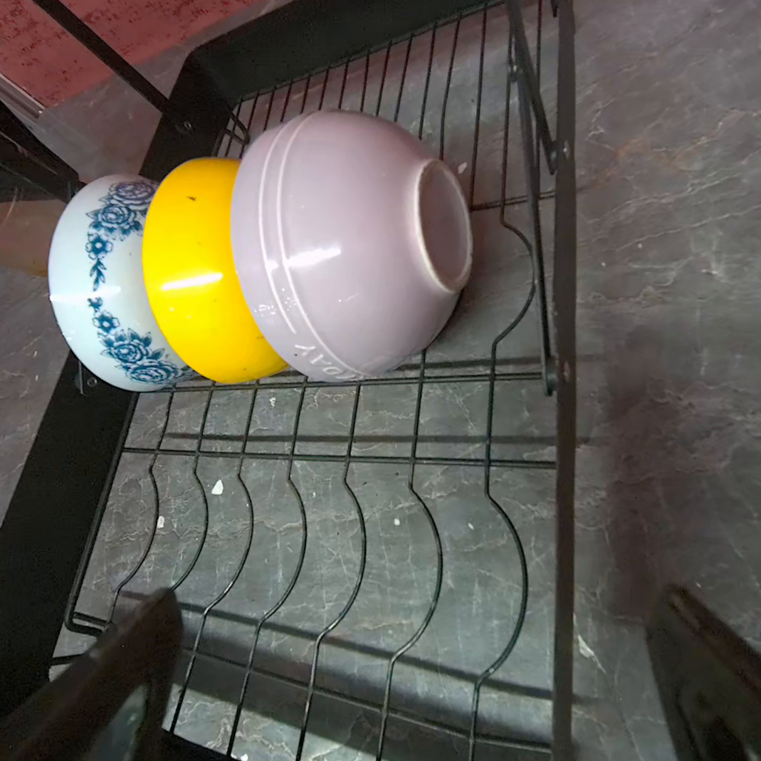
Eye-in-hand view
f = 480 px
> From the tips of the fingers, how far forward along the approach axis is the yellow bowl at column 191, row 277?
That'd be 13.7 centimetres.
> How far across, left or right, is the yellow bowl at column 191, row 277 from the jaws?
9.1 centimetres to the left to line up with the yellow bowl at column 191, row 277.
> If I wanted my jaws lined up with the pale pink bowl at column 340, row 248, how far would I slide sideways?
Something like 2.2 centimetres to the left.
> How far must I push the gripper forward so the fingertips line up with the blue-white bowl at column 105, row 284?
15.8 centimetres.
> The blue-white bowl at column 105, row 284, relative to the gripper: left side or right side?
Left, judging by the image.
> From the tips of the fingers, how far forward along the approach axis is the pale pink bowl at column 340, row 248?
10.8 centimetres.
